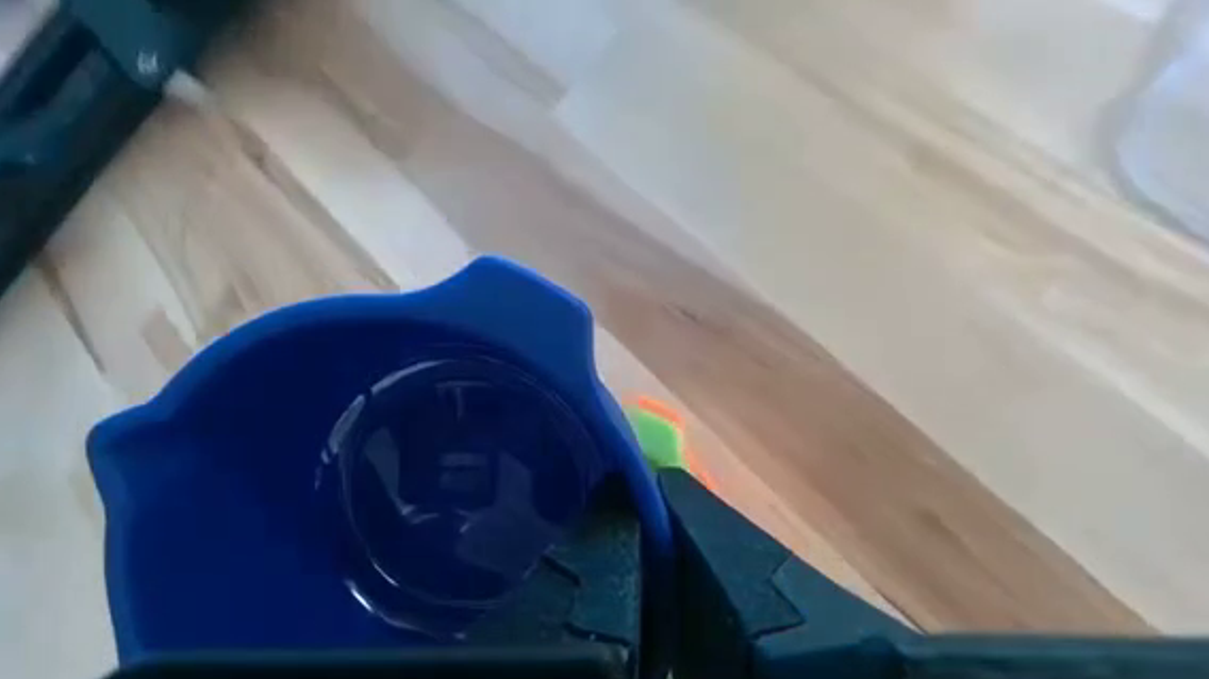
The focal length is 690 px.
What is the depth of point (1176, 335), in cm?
19.1
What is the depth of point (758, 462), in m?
0.221
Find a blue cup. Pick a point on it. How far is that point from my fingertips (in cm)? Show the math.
Where the fingertips would meet: at (649, 499), depth ≈ 10.9 cm
Blue cup: at (350, 475), depth ≈ 12.7 cm
Ahead = object depth − fingertip depth = 12.7 − 10.9 = 1.8 cm
Right of the fingertips ≈ -5.3 cm
Down from the fingertips ≈ -0.1 cm
Straight-line distance = √(ahead² + right² + down²) = √(1.8² + (-5.3)² + (-0.1)²) = 5.6 cm
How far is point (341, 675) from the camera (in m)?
0.034
